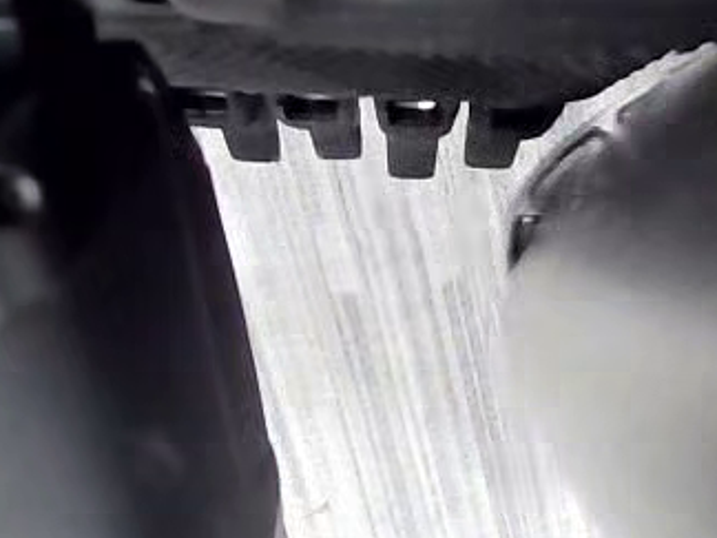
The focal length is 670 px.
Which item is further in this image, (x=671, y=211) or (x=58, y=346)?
(x=671, y=211)

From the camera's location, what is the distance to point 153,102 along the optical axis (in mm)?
62

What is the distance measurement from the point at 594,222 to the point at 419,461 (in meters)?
0.62

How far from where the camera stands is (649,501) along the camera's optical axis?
89 millimetres

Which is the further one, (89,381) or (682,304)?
(682,304)

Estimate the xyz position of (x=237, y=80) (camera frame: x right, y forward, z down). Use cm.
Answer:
(-1.4, 7.7, -2.2)

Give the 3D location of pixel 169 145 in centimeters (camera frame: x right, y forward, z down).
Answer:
(-1.7, 6.3, -1.2)

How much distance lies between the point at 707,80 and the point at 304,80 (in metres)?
0.05

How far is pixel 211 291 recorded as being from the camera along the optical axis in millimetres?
71

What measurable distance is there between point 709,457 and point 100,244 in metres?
0.07

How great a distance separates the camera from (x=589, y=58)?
0.07m

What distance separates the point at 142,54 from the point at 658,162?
64 millimetres

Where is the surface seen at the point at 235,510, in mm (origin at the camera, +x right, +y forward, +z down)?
(-13, 76, 26)

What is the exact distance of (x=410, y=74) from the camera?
0.240 ft

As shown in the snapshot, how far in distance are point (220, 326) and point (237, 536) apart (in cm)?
2.3

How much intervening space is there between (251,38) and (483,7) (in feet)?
0.07

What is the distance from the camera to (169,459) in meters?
0.07

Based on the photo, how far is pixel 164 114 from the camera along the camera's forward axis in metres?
0.06

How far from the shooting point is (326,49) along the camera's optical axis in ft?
0.22

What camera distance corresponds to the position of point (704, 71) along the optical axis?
0.261 ft
